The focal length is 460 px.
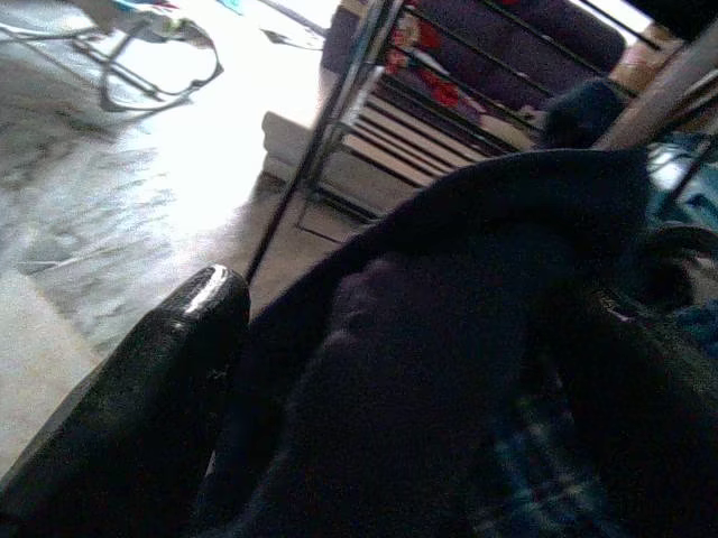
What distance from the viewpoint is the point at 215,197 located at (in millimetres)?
1241

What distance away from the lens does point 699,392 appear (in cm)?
6.1

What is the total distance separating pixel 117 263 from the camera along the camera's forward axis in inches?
37.80

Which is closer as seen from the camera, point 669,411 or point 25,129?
point 669,411

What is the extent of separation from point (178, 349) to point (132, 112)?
1505mm

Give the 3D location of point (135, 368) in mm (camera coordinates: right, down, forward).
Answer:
(-30, 14, 60)

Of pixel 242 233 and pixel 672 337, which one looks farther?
pixel 242 233

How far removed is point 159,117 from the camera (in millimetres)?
1387

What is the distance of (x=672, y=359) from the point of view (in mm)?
65

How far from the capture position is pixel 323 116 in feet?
2.208

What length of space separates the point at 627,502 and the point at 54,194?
120.3 cm

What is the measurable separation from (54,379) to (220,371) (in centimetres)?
85.5

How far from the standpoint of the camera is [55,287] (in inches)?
34.22

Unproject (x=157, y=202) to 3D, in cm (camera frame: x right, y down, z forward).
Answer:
(-49.9, -15.6, 112.9)

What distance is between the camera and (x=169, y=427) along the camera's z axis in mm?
62

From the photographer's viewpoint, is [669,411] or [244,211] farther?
[244,211]

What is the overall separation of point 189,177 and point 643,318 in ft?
4.293

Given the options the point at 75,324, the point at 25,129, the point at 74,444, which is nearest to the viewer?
the point at 74,444

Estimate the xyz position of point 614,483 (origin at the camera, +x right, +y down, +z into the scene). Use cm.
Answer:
(4.0, 3.4, 7.1)

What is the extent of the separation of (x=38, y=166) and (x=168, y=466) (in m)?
1.240

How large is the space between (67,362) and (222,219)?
0.519 m

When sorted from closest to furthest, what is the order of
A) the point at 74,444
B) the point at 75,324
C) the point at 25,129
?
the point at 74,444
the point at 75,324
the point at 25,129

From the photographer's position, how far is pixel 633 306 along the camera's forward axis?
0.256ft
